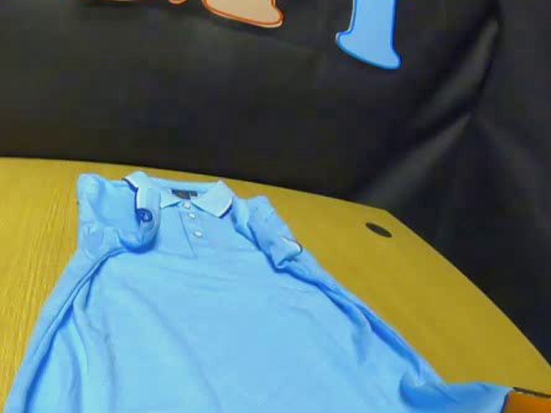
Depth reading at the light blue polo shirt at (213, 359)? I need it in cm. If something is missing from the image, reply 'not visible'. -> Approximately 25.7 cm
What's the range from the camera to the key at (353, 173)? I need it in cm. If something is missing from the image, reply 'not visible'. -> not visible
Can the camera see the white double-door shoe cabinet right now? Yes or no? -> No
